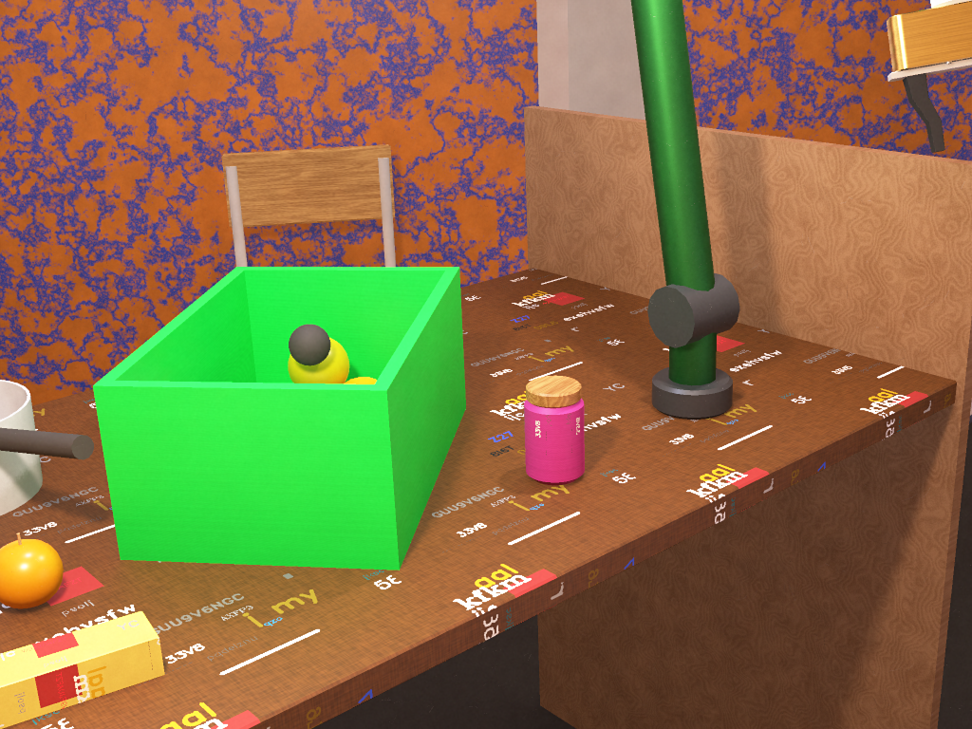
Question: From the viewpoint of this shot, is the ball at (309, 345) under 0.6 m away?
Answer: no

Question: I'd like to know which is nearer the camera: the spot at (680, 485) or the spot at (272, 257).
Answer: The spot at (680, 485) is closest.

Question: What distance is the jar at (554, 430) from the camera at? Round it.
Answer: The camera is 1.2 m from the jar at (554, 430).

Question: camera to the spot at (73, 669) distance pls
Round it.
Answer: Close to 0.9 m.

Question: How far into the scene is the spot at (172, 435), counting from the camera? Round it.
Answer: The spot at (172, 435) sits about 1.1 m away.

